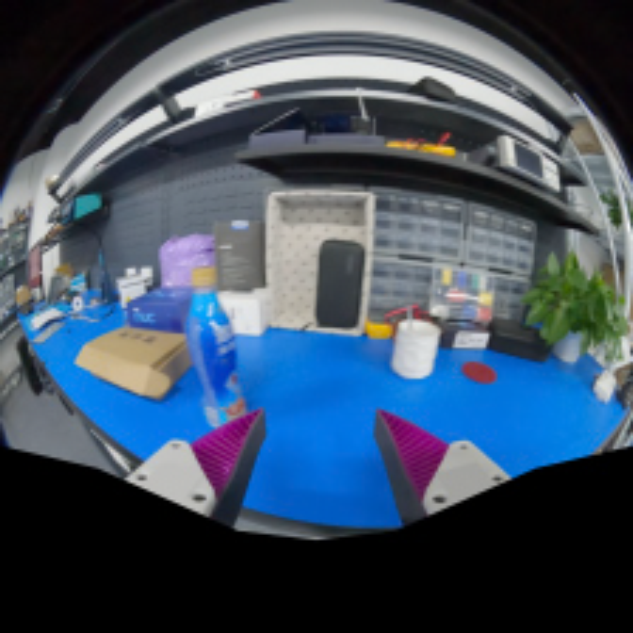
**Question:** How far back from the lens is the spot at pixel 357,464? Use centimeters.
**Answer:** ~25.6 cm

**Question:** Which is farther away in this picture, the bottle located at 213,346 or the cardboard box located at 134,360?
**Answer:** The cardboard box

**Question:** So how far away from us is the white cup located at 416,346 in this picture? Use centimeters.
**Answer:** ~40.8 cm

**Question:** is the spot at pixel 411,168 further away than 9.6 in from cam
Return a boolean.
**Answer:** True

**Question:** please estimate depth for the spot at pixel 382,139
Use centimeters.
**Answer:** ~49.5 cm

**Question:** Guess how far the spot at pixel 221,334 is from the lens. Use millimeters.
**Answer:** ~259 mm

